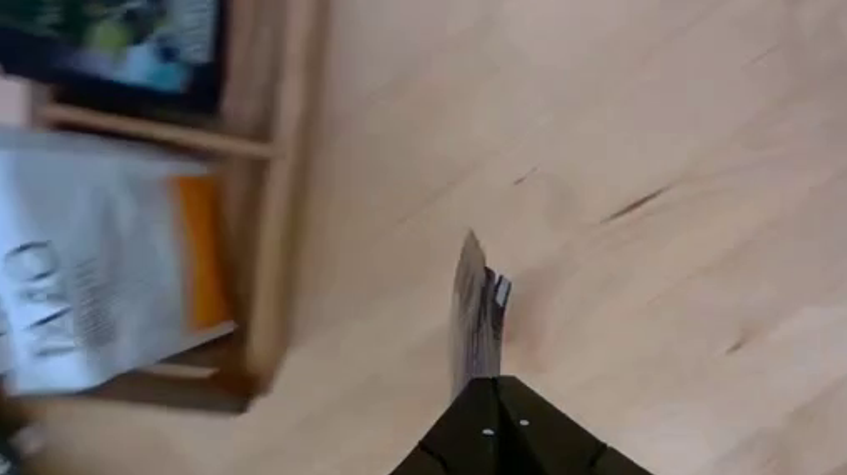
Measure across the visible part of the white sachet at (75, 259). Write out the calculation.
Real size ≈ 7.5 cm
Opposite edges: (62, 132), (89, 389)
Apparent size = √((89 − 62)² + (389 − 132)²) = 258 px
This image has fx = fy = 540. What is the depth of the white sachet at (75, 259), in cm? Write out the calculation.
Distance from the camera = focal length × real size ÷ apparent size = 540 × 7.5 ÷ 258 = 15.7 cm
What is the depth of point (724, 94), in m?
0.222
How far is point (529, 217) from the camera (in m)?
0.228
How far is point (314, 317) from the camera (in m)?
0.231
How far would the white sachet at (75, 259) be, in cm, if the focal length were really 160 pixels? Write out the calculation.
Distance from the camera = focal length × real size ÷ apparent size = 160 × 7.5 ÷ 258 = 4.7 cm
